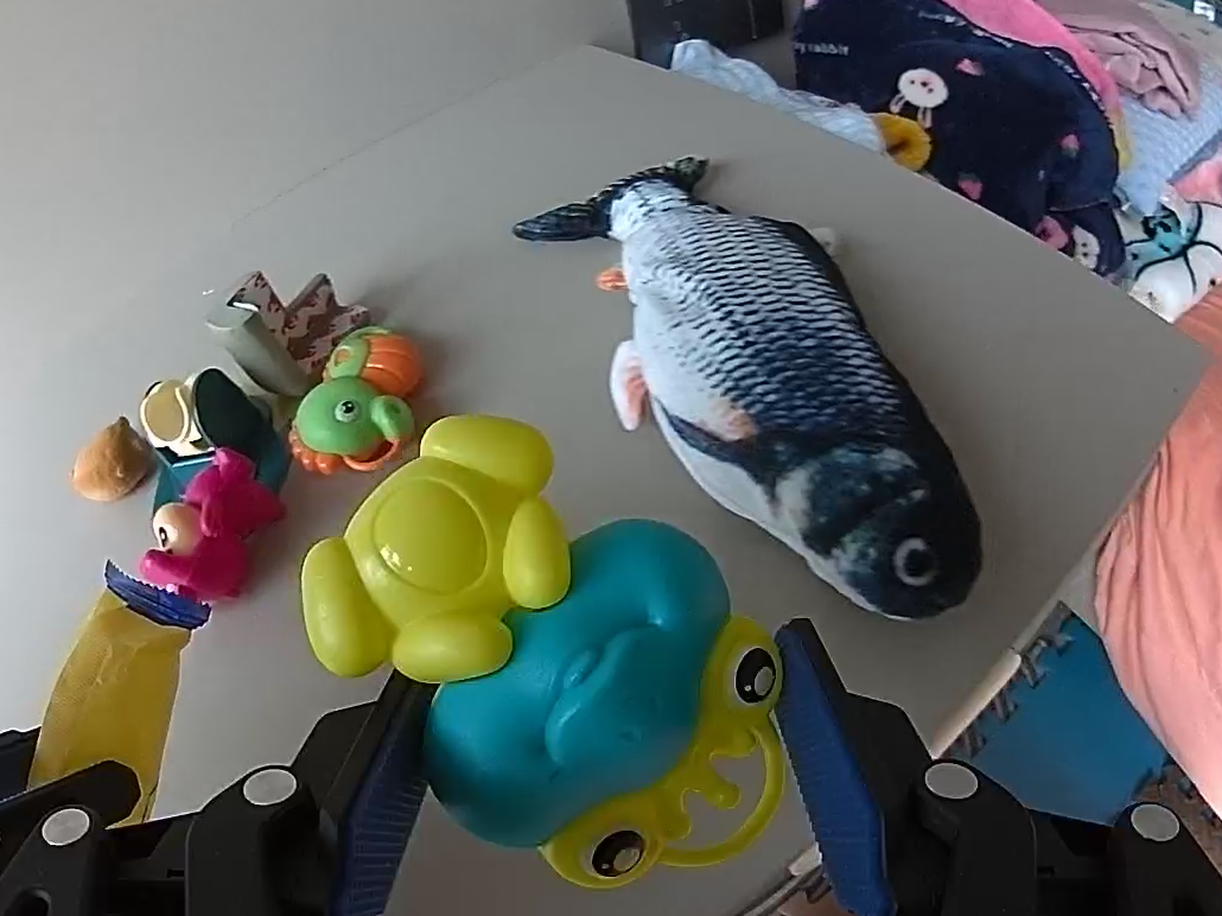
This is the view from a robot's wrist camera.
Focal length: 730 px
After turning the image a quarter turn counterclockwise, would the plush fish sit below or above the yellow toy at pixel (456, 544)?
Above
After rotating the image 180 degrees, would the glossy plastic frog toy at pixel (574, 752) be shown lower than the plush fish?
No
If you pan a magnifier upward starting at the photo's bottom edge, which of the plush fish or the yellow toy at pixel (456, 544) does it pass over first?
The yellow toy
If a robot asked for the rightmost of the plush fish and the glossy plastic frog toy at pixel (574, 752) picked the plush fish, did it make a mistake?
No
